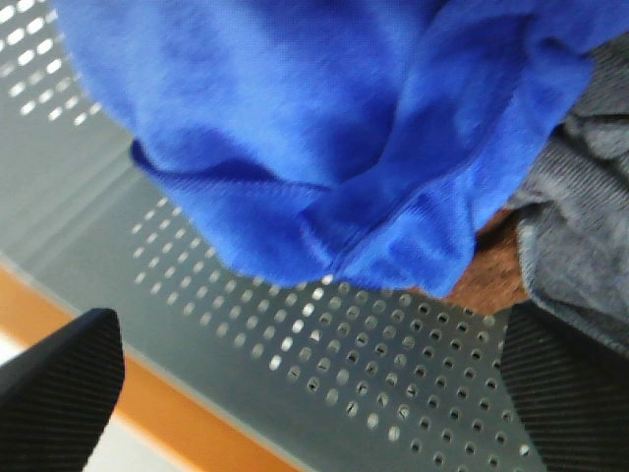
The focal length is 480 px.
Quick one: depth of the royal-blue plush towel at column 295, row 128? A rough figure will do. The depth is 20cm.
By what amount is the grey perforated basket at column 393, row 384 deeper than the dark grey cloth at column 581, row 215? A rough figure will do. Depth difference is 5cm.
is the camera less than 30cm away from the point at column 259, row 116 Yep.
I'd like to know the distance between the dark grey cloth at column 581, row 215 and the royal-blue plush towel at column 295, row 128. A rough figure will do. Estimated: 11cm.
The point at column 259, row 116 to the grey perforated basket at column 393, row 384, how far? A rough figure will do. They're about 14cm apart.
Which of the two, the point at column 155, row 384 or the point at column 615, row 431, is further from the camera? The point at column 155, row 384, by depth.
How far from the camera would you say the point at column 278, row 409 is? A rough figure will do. Roughly 22cm from the viewpoint.
